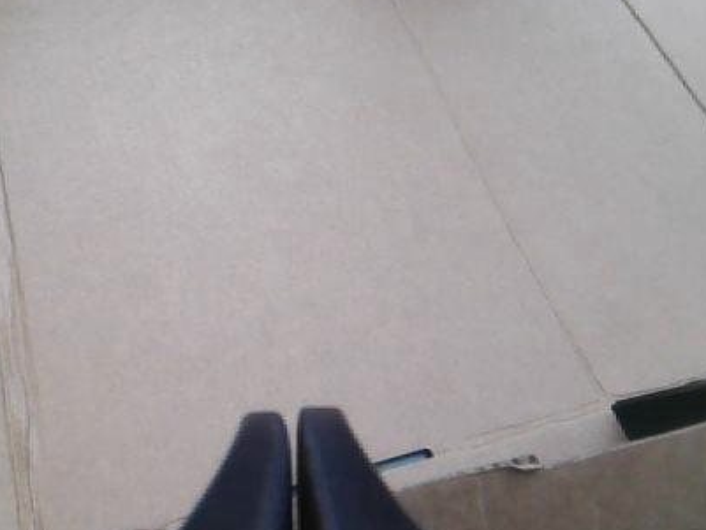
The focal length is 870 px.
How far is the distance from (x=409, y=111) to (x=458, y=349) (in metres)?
0.103

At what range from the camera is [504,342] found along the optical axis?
0.966 ft

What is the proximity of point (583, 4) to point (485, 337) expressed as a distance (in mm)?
174

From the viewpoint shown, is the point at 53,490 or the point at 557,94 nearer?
the point at 53,490

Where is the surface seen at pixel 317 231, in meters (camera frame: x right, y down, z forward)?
(-0.012, -0.012, 0.308)

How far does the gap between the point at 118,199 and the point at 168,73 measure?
63 millimetres

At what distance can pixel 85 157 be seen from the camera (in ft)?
1.024

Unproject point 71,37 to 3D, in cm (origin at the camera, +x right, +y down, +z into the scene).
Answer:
(-11.3, -9.2, 34.2)

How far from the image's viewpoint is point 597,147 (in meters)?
0.344

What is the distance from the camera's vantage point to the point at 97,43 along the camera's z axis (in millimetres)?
342

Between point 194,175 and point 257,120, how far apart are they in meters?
0.035

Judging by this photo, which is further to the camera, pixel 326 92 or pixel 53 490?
pixel 326 92

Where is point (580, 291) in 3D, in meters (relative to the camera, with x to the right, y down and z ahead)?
(0.078, 0.009, 0.309)

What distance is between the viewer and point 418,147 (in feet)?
1.095

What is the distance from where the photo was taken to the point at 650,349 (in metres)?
0.300

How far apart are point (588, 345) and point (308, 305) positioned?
0.308ft

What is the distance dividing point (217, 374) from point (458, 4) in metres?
0.200

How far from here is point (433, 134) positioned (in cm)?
33.8

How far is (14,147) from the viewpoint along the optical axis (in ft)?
1.020

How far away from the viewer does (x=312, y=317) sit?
0.290 m

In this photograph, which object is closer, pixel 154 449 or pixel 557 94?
pixel 154 449
